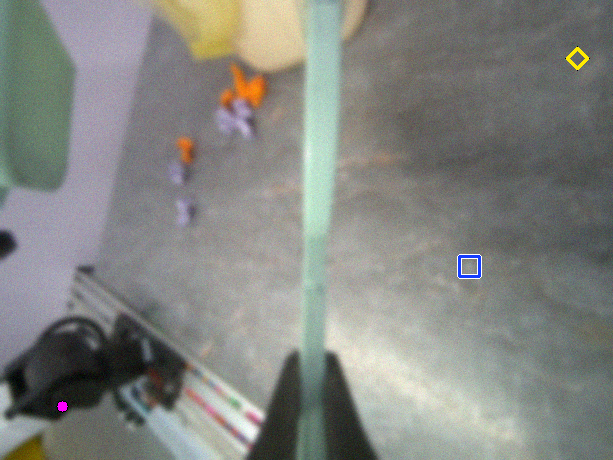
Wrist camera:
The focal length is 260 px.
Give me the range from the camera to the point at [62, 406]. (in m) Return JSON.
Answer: {"estimate_m": 0.328}
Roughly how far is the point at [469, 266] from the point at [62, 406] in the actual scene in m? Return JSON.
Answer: {"estimate_m": 0.487}
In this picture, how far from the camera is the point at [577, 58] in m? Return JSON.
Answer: {"estimate_m": 0.200}
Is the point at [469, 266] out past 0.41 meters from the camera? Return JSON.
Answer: {"estimate": false}
